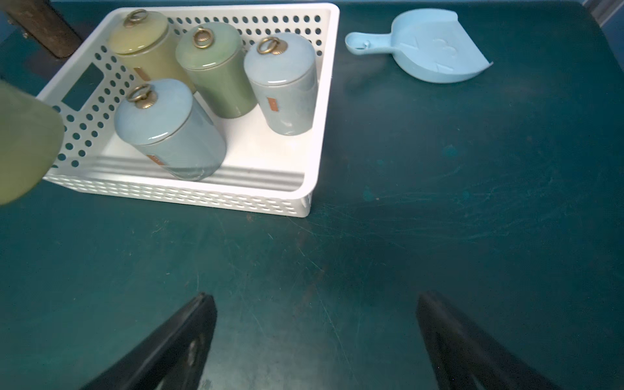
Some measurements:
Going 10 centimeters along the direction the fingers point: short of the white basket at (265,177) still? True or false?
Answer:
True
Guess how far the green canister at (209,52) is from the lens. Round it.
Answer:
Somewhere near 25 centimeters.
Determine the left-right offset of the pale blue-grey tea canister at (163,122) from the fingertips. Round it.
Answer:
15 centimeters to the left to line up with the pale blue-grey tea canister at (163,122).
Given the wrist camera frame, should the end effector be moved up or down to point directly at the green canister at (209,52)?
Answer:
Up, toward the green canister at (209,52).
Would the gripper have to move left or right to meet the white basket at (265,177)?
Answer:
Left, as far as I can tell.
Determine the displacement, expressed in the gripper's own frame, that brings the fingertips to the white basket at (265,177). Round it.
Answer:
Measured from the fingertips in the gripper's frame, the white basket at (265,177) lies 7 centimeters to the left, 3 centimeters down and 20 centimeters forward.
